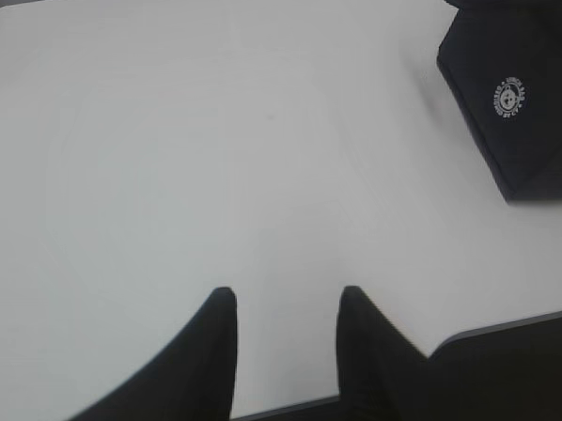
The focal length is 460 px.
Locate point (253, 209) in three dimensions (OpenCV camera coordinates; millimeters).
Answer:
(-26, -1, 428)

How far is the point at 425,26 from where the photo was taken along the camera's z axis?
573 millimetres

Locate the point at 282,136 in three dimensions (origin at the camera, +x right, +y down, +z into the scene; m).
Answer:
(0.001, -0.077, 0.478)

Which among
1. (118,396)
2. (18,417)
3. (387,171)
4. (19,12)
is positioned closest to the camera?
(118,396)

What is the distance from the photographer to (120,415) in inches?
2.67

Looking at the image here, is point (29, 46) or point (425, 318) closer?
point (425, 318)

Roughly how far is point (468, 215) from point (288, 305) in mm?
182

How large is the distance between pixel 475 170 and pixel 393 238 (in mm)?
113

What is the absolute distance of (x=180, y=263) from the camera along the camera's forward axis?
1.307 feet

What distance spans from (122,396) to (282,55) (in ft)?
1.722

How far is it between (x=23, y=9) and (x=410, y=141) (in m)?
0.549

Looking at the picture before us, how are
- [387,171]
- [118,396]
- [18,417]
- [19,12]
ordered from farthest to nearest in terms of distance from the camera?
1. [19,12]
2. [387,171]
3. [18,417]
4. [118,396]

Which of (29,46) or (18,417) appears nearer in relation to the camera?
(18,417)

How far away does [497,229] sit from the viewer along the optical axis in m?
0.405

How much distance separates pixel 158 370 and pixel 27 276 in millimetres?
359

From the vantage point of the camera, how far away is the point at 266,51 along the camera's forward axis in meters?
0.560

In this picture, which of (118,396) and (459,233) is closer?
(118,396)

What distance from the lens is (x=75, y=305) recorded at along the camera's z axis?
37.1cm

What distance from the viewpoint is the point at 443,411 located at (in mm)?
67

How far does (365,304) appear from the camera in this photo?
10.7cm

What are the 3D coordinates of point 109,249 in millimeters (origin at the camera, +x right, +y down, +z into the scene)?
(-149, 34, 403)

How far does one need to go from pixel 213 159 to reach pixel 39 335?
0.215 meters

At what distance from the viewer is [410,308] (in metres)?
0.367
